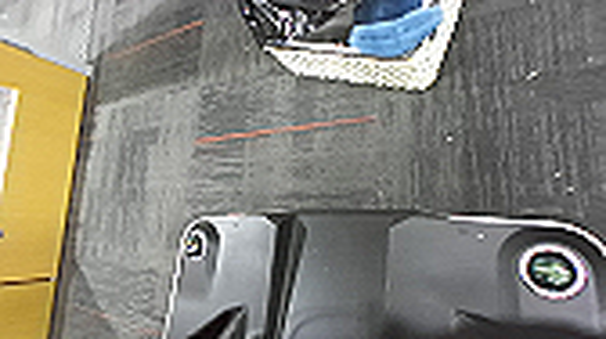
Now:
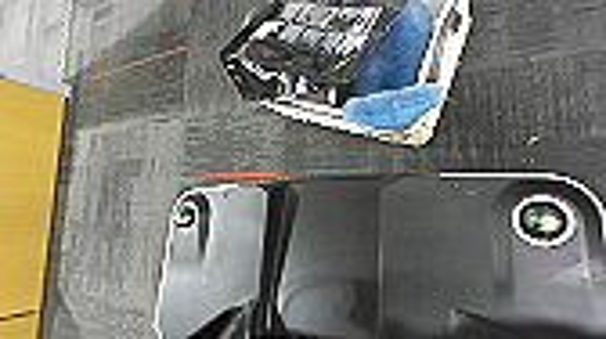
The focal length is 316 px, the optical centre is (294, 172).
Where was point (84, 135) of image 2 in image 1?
[104, 110]
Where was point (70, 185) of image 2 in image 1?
[89, 158]
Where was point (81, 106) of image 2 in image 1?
[102, 84]
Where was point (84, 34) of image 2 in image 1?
[107, 17]
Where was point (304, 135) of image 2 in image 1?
[314, 90]
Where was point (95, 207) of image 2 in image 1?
[112, 176]
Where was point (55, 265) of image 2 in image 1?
[73, 234]
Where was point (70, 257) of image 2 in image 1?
[87, 226]
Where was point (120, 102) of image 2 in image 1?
[139, 77]
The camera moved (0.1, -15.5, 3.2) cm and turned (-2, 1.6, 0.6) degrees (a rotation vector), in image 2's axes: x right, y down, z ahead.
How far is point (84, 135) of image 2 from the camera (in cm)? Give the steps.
In image 1: (104, 110)
Lens distortion: small
Without the rotation = (104, 110) rotated by (2, -1.6, -0.6) degrees = (90, 99)
Disparity in y = 99 − 135 = -36 px
Pixels from centre = 99 − 172 = -73 px
Depth = (focal length × move down − pixels from centre × move ahead) ÷ disparity = (316 × (-15.5) − (-73) × 3.2) ÷ (-36) = (-4898 − (-233.6)) ÷ (-36) = -4664.4 ÷ (-36) = 129.6 cm
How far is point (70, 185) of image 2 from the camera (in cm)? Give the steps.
In image 1: (89, 158)
Lens distortion: small
Without the rotation = (89, 158) rotated by (2, -1.6, -0.6) degrees = (76, 149)
Disparity in y = 149 − 185 = -36 px
Pixels from centre = 149 − 172 = -23 px
Depth = (focal length × move down − pixels from centre × move ahead) ÷ disparity = (316 × (-15.5) − (-23) × 3.2) ÷ (-36) = (-4898 − (-73.6)) ÷ (-36) = -4824.4 ÷ (-36) = 134.0 cm
